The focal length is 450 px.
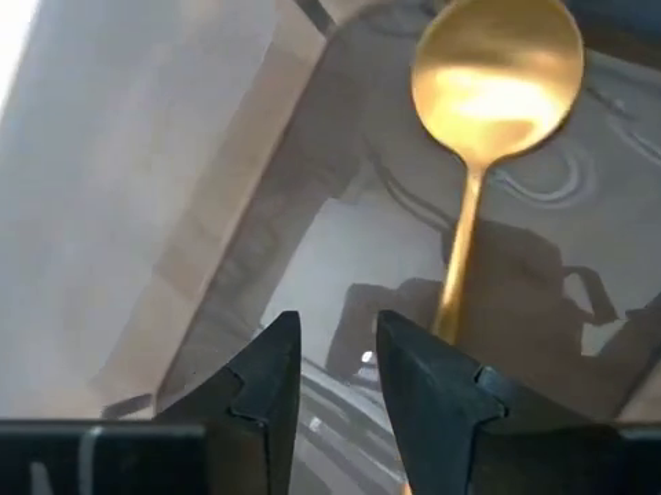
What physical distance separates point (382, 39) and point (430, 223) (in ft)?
0.195

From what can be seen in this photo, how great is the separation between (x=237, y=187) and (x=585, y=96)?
0.104 meters

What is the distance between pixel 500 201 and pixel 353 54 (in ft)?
0.211

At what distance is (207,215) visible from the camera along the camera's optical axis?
15.2cm

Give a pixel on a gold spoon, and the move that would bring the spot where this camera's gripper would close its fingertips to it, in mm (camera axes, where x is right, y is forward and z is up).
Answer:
[492,103], offset (38, 8, 56)

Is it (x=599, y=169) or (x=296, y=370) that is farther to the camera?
(x=599, y=169)

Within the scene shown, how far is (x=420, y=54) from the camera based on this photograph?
123 millimetres

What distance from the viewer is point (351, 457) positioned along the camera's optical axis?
14.3 centimetres

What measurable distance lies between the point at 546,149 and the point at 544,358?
5.5 centimetres

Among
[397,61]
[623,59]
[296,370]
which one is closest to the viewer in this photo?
[296,370]

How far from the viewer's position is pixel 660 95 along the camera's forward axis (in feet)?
0.366

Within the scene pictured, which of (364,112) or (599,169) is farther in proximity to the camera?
(364,112)

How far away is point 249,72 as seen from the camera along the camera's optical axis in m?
0.156

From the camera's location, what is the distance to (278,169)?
151 millimetres

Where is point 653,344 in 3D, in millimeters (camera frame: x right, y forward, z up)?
(78, 113, -24)

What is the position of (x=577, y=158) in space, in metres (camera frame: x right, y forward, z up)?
(0.063, 0.118, 0.023)

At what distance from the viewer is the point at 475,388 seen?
6.8 cm

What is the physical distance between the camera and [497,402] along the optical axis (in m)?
0.064
